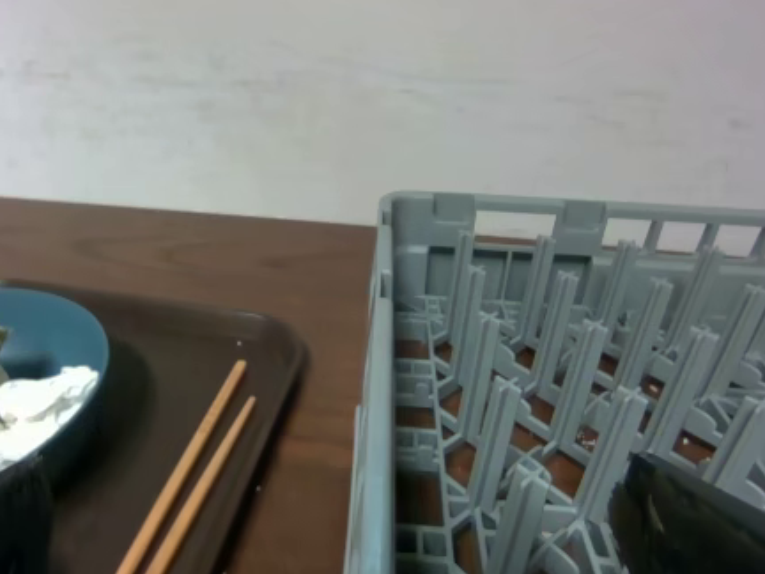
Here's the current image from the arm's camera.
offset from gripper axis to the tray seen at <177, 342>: Left: 0.109 m, then down: 0.133 m.
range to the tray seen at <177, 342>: 0.420 m.
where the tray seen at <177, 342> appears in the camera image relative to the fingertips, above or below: Above.
